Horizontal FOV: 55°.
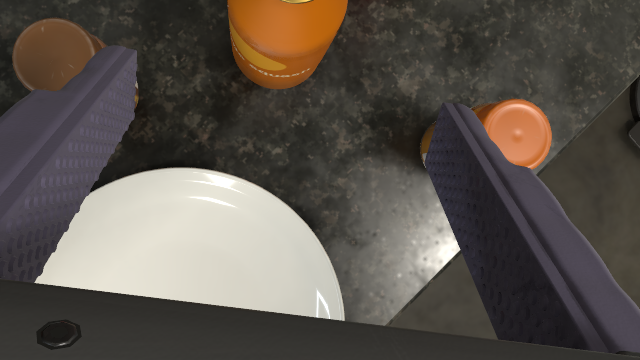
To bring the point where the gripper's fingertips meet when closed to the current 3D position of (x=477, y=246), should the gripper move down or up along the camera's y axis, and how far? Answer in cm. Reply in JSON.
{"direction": "down", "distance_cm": 4.1}

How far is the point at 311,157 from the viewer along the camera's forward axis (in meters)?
0.400

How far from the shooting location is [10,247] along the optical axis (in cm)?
10.9

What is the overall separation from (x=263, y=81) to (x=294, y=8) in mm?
116

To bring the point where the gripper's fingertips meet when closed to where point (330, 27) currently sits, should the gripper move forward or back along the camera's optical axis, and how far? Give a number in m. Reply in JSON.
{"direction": "forward", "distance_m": 0.080}

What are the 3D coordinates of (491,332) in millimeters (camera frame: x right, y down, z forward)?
(376, 335, 1346)

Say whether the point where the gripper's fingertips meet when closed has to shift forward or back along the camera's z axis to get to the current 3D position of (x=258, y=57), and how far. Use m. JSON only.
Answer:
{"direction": "forward", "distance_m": 0.108}

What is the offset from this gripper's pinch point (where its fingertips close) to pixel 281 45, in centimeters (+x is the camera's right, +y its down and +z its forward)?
(-0.7, -3.9, 7.9)

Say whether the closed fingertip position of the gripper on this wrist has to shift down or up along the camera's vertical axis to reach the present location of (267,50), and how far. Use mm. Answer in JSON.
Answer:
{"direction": "up", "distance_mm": 38}

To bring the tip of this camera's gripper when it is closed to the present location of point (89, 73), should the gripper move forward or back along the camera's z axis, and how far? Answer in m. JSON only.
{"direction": "back", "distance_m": 0.038}

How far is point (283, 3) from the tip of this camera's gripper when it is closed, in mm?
74

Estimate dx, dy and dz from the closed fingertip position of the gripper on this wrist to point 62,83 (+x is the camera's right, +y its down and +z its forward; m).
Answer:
(-0.108, -0.021, 0.076)

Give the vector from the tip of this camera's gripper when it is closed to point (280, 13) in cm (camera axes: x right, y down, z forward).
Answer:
(-0.7, -4.8, 5.9)

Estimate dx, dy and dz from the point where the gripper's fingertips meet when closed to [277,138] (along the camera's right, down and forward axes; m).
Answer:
(-0.017, -0.003, 0.191)

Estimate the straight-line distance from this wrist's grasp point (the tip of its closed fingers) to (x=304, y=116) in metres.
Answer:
0.194

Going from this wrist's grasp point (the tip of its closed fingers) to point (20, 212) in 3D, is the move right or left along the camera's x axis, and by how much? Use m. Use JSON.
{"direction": "left", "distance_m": 0.044}

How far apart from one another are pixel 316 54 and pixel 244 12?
1.92 inches

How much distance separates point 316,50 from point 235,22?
0.042 metres

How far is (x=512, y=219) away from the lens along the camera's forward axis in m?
0.141

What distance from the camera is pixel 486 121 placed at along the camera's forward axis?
0.307 meters
